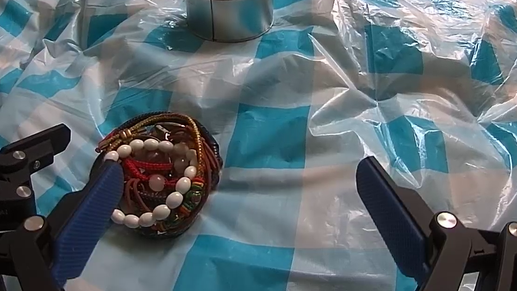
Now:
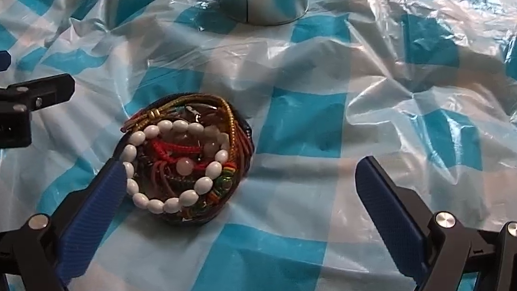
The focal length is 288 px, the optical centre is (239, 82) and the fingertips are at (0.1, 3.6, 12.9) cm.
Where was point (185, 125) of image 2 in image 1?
[156, 144]
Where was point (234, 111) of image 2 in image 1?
[201, 129]
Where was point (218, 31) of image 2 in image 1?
[185, 50]
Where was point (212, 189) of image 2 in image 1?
[182, 203]
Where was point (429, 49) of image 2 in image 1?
[392, 57]
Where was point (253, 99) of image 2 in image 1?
[220, 115]
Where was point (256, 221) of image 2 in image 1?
[227, 231]
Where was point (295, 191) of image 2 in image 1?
[262, 202]
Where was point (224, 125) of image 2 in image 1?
[192, 142]
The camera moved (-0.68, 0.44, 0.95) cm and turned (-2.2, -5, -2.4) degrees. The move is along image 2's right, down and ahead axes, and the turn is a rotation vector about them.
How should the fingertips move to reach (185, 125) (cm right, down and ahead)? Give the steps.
Same point in image 1: (156, 144)
Lens distortion: small
Corrected for the turn = (156, 144) rotated by (2.2, 5, 2.4) degrees = (181, 128)
Shift in x = 181 − 185 = -4 px, too small to triangulate
Depth ≈ 17.6 cm
Right of the camera = (x − centre x) × depth ÷ focal length = (185 − 239) × 17.6 ÷ 288 = -3.3 cm
Down from the camera = (y − centre y) × depth ÷ focal length = (125 − 82) × 17.6 ÷ 288 = 2.6 cm
From the fingertips = (right, down, depth) − fingertips = (-3.3, 2.6, 17.6) − (0.1, 3.6, 12.9) = (-3.4, -1.0, 4.7) cm
Between the fingers? no
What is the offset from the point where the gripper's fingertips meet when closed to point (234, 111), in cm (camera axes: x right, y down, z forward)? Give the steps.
Same point in image 1: (201, 129)
Lens distortion: small
Corrected for the turn = (201, 129) rotated by (2.2, 5, 2.4) degrees = (225, 116)
Shift in x = 225 − 234 = -9 px, too small to triangulate
Depth ≈ 17.3 cm
Right of the camera = (x − centre x) × depth ÷ focal length = (234 − 239) × 17.3 ÷ 288 = -0.3 cm
Down from the camera = (y − centre y) × depth ÷ focal length = (111 − 82) × 17.3 ÷ 288 = 1.7 cm
From the fingertips = (right, down, depth) − fingertips = (-0.3, 1.7, 17.3) − (0.1, 3.6, 12.9) = (-0.4, -1.9, 4.4) cm
Between the fingers? no
